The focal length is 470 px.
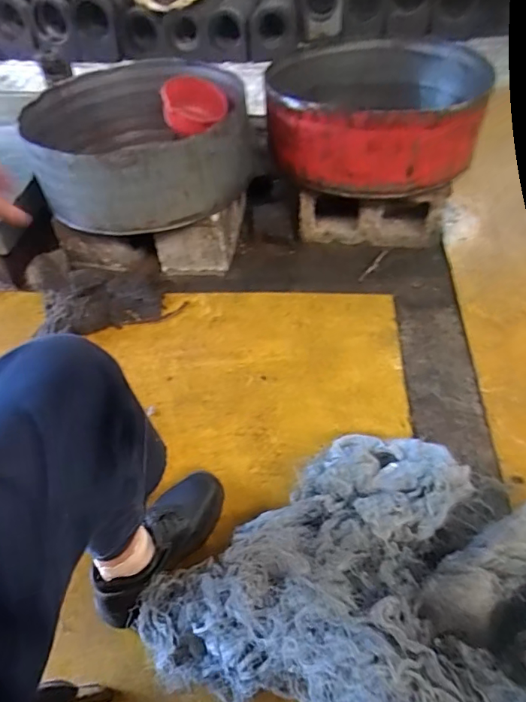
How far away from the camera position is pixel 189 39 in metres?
2.228

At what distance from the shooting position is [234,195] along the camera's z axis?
3.742ft

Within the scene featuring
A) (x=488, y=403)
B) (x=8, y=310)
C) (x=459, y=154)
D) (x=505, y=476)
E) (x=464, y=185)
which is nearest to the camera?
(x=505, y=476)

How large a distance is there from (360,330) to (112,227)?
0.626m

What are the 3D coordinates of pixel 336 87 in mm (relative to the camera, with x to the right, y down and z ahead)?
(198, -710, 1280)

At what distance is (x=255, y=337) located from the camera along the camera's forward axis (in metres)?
1.100

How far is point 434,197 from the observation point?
117.6cm

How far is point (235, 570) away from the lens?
2.219 ft

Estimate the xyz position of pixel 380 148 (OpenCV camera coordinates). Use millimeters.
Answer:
(262, -451, 1058)

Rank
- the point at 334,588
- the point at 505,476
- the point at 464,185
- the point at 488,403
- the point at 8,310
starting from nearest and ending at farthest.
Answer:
1. the point at 334,588
2. the point at 505,476
3. the point at 488,403
4. the point at 8,310
5. the point at 464,185

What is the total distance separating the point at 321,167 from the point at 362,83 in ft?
1.170

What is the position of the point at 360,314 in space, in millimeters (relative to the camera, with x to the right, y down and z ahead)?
(233, -87, 1135)

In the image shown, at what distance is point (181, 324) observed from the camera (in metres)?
1.148

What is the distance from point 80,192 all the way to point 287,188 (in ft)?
1.907

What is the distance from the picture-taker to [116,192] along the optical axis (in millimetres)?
1039

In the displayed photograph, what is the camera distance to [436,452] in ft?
2.470

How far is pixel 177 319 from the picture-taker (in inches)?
45.77

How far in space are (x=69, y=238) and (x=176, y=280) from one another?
0.975ft

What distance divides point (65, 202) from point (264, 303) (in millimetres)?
522

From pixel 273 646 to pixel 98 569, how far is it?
25.8cm

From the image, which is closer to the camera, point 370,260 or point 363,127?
point 363,127

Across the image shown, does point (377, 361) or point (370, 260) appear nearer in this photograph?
point (377, 361)

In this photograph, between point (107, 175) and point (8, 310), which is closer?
point (107, 175)
